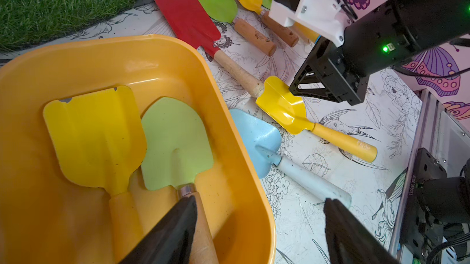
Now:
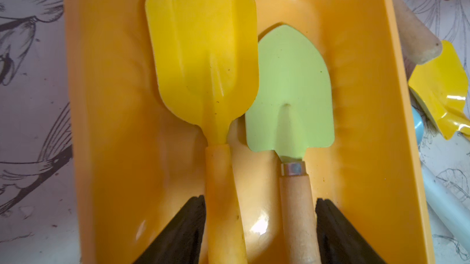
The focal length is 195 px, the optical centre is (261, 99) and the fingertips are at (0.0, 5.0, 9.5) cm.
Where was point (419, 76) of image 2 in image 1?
[262, 103]
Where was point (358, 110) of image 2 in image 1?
[221, 138]
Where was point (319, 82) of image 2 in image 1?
[195, 127]
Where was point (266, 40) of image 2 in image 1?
[150, 111]
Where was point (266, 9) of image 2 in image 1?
[149, 90]
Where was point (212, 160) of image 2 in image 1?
[114, 207]
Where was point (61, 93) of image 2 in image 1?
out of view
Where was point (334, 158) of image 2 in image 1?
[221, 175]
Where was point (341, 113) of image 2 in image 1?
[215, 142]
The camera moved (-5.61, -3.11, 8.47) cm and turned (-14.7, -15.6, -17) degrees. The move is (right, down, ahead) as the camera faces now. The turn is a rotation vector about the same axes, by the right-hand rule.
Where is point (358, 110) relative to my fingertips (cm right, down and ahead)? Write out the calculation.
Match in image 1: (221, 138)
Lens distortion: small
With the camera's turn undone = (221, 138) rotated by (14.7, 15.6, 17) degrees = (272, 82)
Parallax in x = 272 - 358 = -86 px
Pixels from centre = 272 - 261 = 11 px
Depth = (focal length · move right - pixels from centre · move ahead) / parallax = (195 · (-5.61) - 11 · 8.47) / (-86) = (-1093.95 - 93.17) / (-86) = -1187.12 / (-86) = 13.8 cm
Right of the camera = (x - centre x) · depth / focal length = (358 - 261) · 13.8 / 195 = 6.9 cm
Down from the camera = (y - centre y) · depth / focal length = (110 - 99) · 13.8 / 195 = 0.8 cm
Offset = (right, down, depth) - fingertips = (6.9, 0.8, 13.8) - (0.0, 5.0, 9.5) = (6.9, -4.2, 4.3) cm
If I closed now, would that point be between the fingertips? no
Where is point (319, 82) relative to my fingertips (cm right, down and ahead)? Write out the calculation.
Match in image 1: (195, 127)
Lens distortion: small
With the camera's turn undone = (195, 127) rotated by (14.7, 15.6, 17) degrees = (252, 65)
Parallax in x = 252 - 319 = -67 px
Pixels from centre = 252 - 261 = -9 px
Depth = (focal length · move right - pixels from centre · move ahead) / parallax = (195 · (-5.61) - (-9) · 8.47) / (-67) = (-1093.95 - (-76.23)) / (-67) = -1017.72 / (-67) = 15.2 cm
Right of the camera = (x - centre x) · depth / focal length = (319 - 261) · 15.2 / 195 = 4.5 cm
Down from the camera = (y - centre y) · depth / focal length = (82 - 99) · 15.2 / 195 = -1.3 cm
Offset = (right, down, depth) - fingertips = (4.5, -1.3, 15.2) - (0.0, 5.0, 9.5) = (4.5, -6.3, 5.7) cm
If I closed now, would that point be between the fingertips? no
